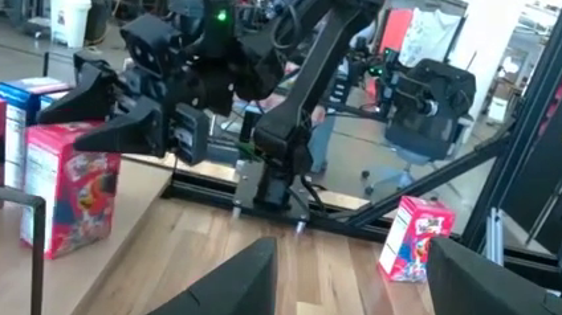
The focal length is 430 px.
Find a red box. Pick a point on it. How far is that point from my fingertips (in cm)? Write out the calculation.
Where the fingertips would meet: at (359, 258), depth ≈ 11.0 cm
Red box: at (70, 178), depth ≈ 39.4 cm
Forward = object depth − fingertip depth = 39.4 − 11.0 = 28.4 cm
Right of the fingertips ≈ -24.0 cm
Down from the fingertips ≈ -2.4 cm
Distance = √(forward² + right² + down²) = √(28.4² + (-24.0)² + (-2.4)²) = 37.3 cm
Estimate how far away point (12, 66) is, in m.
3.606
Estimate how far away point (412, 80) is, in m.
1.685
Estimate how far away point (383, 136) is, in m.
3.502
